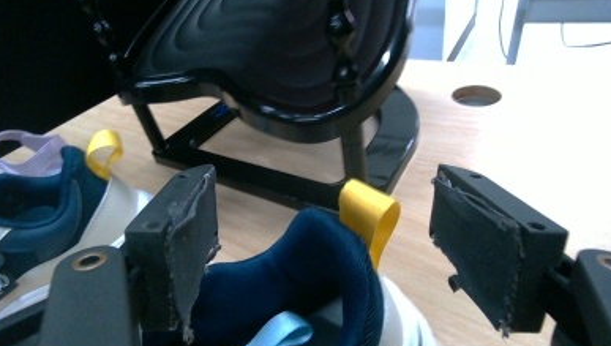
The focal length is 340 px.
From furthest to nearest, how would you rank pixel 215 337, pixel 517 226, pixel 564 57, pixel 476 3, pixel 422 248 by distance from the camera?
1. pixel 476 3
2. pixel 564 57
3. pixel 422 248
4. pixel 215 337
5. pixel 517 226

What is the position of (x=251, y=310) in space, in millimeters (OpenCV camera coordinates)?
(-26, 66, 164)

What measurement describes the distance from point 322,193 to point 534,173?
171 mm

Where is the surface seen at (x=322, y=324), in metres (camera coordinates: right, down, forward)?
(0.008, 0.072, 0.163)

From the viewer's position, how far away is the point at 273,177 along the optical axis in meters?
0.31

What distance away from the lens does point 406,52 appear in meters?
0.22

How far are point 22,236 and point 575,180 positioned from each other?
38.9cm

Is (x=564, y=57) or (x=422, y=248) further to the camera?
(x=564, y=57)

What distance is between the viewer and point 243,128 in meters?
0.41

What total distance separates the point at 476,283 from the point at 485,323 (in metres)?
0.14

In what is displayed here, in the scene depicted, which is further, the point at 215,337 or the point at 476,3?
the point at 476,3

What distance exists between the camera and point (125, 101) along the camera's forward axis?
308 mm

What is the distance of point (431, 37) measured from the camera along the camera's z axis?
1.61 meters

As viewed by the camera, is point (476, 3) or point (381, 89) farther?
point (476, 3)

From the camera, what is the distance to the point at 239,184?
0.32 meters

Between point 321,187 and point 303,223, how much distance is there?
0.485ft

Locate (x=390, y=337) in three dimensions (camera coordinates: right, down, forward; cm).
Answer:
(3.6, 6.9, 14.6)

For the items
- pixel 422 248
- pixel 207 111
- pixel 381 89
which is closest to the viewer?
pixel 381 89

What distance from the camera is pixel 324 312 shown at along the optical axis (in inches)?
6.53

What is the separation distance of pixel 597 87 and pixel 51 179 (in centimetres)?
51.1

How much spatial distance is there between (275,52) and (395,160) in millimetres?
137

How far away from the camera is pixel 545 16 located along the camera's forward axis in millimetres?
1390

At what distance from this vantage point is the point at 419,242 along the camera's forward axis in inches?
9.77
